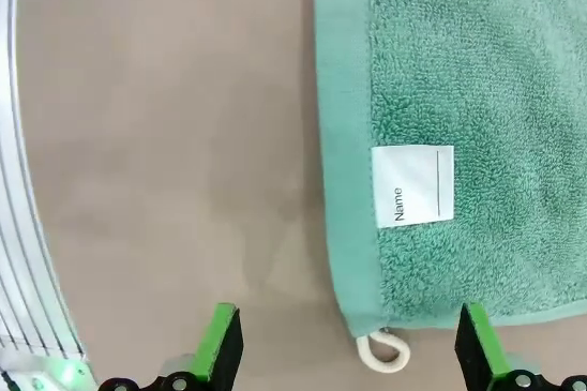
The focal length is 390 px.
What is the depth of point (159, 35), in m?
0.126
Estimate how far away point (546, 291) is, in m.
0.170
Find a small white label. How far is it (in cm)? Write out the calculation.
Pixel: (414, 185)
Edges: (373, 187), (453, 183)
Size in the image = √((453 - 373)² + (187 - 183)²) = 80 px
Physical size ≈ 3.2 cm
Distance from the camera = focal length × physical size / size in the image = 390 × 3.2 / 80 = 15.6 cm
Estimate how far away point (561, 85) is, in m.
0.137
